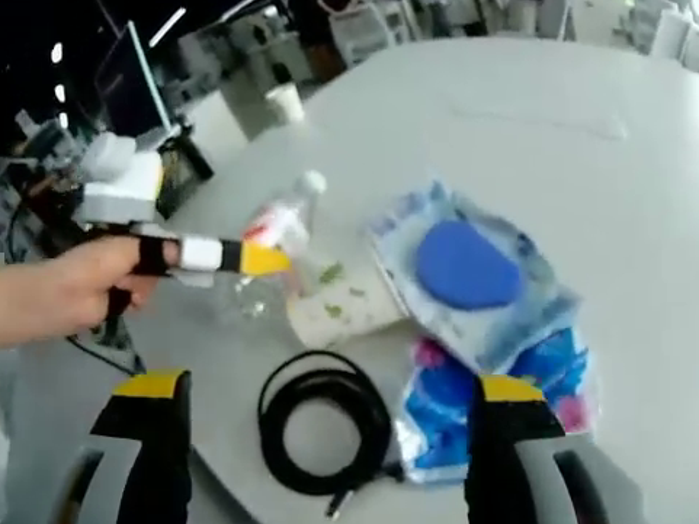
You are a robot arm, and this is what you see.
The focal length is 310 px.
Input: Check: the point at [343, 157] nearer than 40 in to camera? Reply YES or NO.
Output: YES
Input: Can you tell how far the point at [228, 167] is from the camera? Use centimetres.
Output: about 62.6 cm
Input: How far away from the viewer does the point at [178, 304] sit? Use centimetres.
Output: about 37.2 cm
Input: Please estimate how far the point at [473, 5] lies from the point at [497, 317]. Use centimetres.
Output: about 302.3 cm
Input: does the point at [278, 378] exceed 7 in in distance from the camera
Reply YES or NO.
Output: YES
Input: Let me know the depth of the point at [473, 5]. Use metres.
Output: about 1.863 m
